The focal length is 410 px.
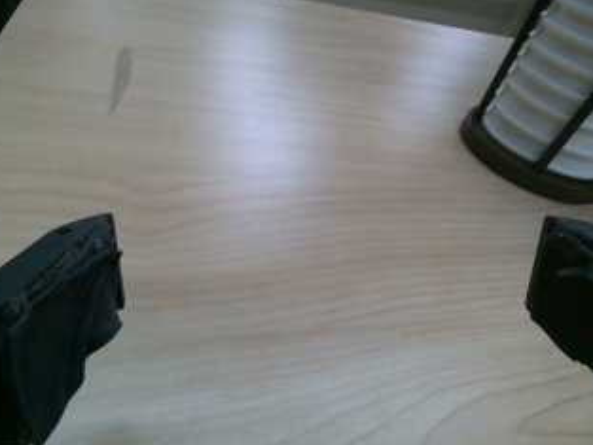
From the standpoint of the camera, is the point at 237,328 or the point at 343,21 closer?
the point at 237,328

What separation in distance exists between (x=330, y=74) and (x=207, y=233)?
0.696 ft

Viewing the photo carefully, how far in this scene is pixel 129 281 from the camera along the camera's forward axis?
0.148 meters

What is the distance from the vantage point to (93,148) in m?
0.197

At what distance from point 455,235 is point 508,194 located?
0.234 feet

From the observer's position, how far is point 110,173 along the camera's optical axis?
18.7 cm

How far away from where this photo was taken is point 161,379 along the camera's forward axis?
0.126m

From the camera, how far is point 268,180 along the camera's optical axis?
211mm

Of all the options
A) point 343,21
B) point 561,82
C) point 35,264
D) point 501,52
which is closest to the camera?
point 35,264

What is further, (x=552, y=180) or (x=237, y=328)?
(x=552, y=180)

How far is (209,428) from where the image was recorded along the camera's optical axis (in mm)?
119

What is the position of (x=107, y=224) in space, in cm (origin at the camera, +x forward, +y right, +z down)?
(8.3, -3.9, 0.0)

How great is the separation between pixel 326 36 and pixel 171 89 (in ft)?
0.675

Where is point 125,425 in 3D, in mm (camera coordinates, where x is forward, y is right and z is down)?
(114, -48, 57)

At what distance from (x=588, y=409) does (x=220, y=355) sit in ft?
0.453

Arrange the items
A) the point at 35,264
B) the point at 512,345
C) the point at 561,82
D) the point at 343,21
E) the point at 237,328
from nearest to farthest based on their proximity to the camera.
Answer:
the point at 35,264 < the point at 237,328 < the point at 512,345 < the point at 561,82 < the point at 343,21

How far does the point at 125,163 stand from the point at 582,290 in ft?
0.601

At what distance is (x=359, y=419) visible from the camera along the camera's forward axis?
0.132 metres

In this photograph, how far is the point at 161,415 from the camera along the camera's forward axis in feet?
0.387

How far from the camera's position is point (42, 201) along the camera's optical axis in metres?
0.166

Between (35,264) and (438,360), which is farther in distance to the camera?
(438,360)

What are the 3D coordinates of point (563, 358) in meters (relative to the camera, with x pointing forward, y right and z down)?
(0.172, 0.110, 0.056)

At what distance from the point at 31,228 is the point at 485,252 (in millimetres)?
207
